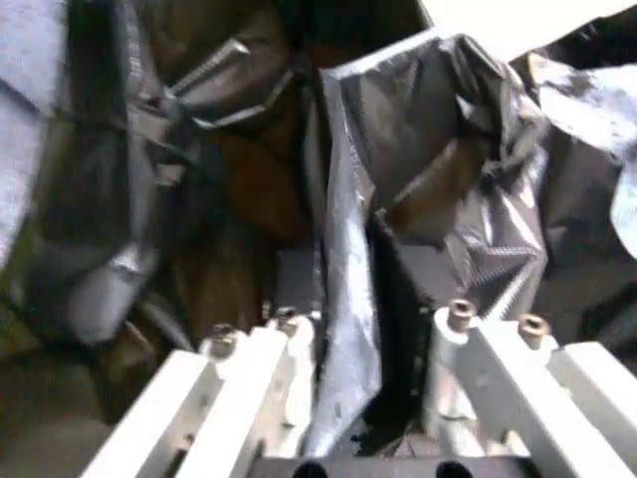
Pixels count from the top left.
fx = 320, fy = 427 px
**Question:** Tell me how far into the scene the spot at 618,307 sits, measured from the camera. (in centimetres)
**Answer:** Roughly 29.5 cm.

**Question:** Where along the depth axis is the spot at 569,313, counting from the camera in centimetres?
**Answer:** Looks like 32.2 cm.

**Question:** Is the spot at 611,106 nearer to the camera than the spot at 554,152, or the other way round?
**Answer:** I'd say the spot at 611,106.

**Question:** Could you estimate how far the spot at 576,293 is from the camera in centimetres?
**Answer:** About 31.8 cm.

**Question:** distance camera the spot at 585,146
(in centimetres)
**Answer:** Roughly 25.2 cm from the viewpoint.

